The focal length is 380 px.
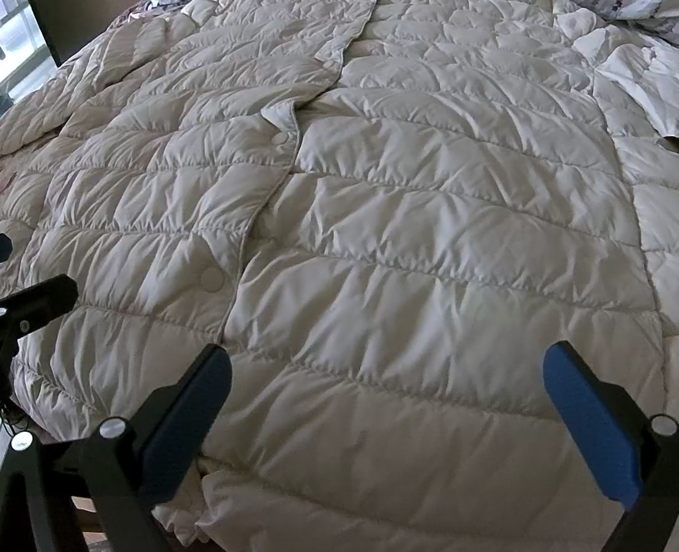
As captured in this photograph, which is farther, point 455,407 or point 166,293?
point 166,293

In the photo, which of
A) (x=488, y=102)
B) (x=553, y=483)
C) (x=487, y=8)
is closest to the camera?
(x=553, y=483)

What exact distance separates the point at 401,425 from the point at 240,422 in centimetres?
6.1

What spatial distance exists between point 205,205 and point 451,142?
0.136m

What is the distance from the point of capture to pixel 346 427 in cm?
13.1

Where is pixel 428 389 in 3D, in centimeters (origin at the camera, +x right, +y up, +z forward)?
(3.2, -4.3, 13.5)

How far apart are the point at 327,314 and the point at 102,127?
28.4cm

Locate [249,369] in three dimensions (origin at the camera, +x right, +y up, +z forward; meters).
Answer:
(-0.036, -0.037, 0.146)

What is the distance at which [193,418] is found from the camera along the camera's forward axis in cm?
9.0

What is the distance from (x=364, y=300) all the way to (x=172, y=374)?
8.8 cm

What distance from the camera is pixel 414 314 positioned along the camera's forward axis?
14.9 cm

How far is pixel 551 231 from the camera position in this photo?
0.533ft

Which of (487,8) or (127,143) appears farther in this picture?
(487,8)

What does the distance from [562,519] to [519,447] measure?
37 millimetres

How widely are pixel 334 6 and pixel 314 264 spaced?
307 millimetres

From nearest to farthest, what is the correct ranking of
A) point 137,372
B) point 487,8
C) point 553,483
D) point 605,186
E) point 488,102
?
point 553,483
point 137,372
point 605,186
point 488,102
point 487,8

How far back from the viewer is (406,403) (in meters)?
0.133

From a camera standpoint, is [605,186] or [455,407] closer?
[455,407]

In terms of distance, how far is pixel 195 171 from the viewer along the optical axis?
200mm

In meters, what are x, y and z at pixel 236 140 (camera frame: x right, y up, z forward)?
(-0.062, 0.077, 0.208)

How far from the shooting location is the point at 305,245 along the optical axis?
0.170 metres

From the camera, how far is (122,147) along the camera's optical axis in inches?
9.05

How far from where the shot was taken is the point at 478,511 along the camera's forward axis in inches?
4.36
